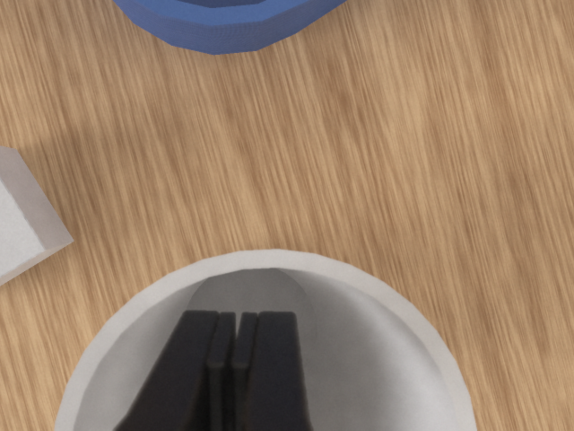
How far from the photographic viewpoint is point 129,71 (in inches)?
8.64

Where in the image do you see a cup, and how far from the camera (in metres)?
(341, 336), 0.191 metres

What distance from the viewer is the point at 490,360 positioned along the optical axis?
0.233m

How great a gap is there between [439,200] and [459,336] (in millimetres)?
46

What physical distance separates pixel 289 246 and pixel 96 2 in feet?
0.326

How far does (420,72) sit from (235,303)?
97 mm

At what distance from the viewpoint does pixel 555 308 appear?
9.20 inches

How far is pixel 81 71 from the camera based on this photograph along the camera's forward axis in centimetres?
21.8

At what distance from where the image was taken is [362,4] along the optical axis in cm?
22.5

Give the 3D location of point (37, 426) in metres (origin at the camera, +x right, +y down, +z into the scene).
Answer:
(-0.081, 0.068, 0.221)

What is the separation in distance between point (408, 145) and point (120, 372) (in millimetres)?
128

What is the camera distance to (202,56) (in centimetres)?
22.1

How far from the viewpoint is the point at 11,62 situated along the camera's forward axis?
8.52 inches

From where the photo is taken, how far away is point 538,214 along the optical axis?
0.232 m

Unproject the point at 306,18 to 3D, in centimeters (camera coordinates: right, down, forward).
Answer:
(0.6, -6.0, 20.8)
